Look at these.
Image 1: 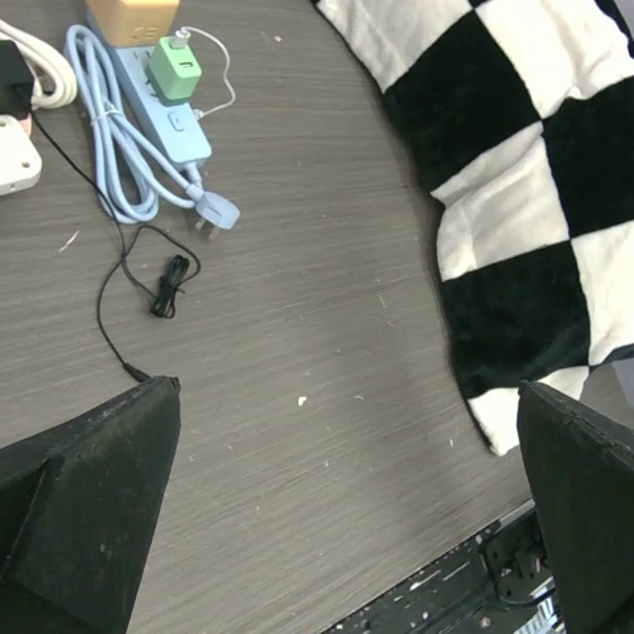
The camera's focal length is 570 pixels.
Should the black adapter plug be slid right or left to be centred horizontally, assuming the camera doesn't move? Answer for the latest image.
right
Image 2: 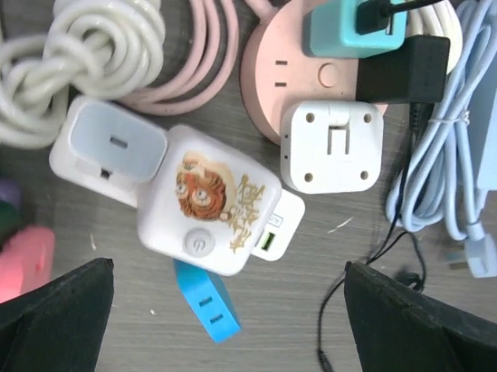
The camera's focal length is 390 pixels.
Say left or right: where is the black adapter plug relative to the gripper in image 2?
right
